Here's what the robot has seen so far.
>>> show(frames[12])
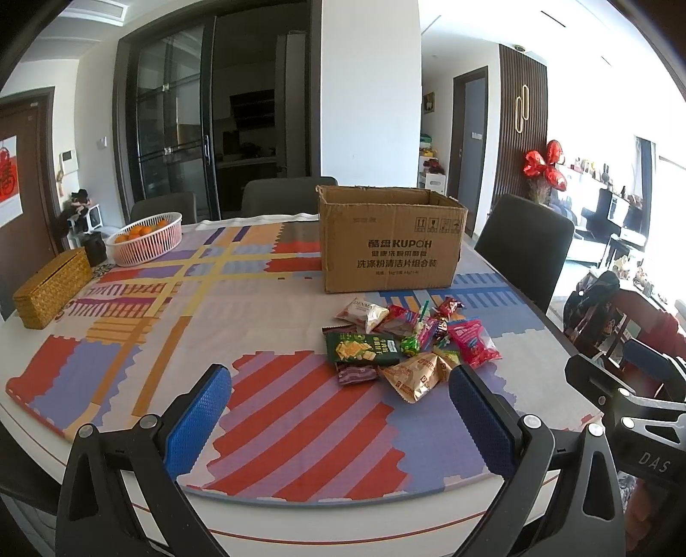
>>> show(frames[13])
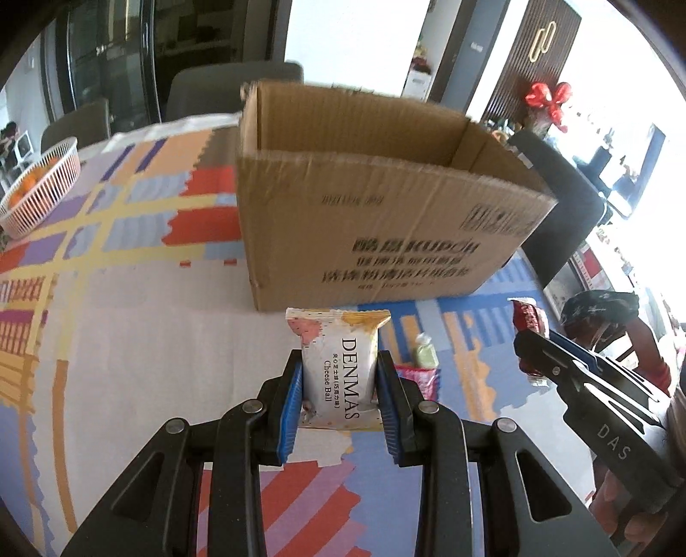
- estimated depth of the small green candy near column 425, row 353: 8.6 in
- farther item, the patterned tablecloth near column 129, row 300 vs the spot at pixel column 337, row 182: The patterned tablecloth near column 129, row 300
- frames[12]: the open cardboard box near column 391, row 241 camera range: 15.4 in
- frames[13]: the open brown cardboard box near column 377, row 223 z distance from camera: 5.9 in
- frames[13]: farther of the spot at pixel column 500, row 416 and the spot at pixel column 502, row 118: The spot at pixel column 502, row 118
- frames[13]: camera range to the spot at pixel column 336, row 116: 8.3 in
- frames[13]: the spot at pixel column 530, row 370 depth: 5.1 in
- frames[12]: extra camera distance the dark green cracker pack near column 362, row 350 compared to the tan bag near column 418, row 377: 2.2 in
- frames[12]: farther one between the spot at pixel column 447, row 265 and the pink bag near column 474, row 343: The spot at pixel column 447, row 265
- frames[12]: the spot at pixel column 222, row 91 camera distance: 103.5 in
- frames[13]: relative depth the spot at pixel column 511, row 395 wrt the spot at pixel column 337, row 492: 2.4 in
